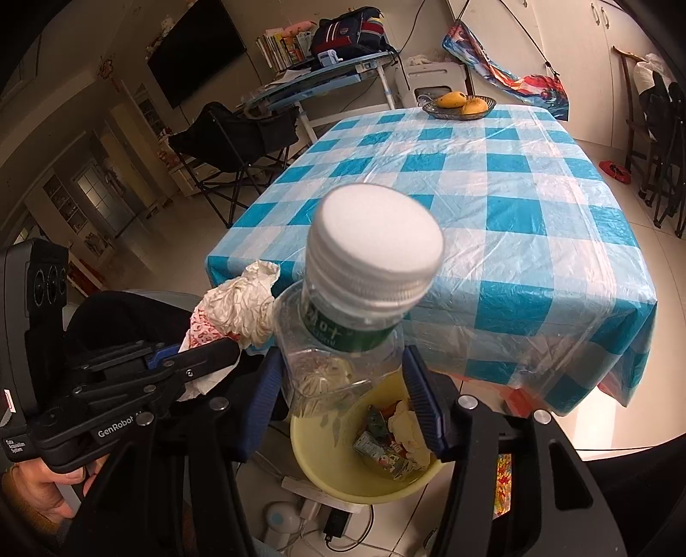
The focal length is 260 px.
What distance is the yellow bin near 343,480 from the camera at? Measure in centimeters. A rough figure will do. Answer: 30 centimeters
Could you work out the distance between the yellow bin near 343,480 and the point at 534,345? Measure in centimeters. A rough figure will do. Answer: 30 centimeters
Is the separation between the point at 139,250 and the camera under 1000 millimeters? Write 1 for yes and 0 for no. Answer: 0
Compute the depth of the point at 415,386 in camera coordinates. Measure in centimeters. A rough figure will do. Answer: 9 centimeters
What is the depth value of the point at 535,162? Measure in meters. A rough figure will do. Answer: 0.23 meters
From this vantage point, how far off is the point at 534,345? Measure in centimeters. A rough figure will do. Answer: 17 centimeters
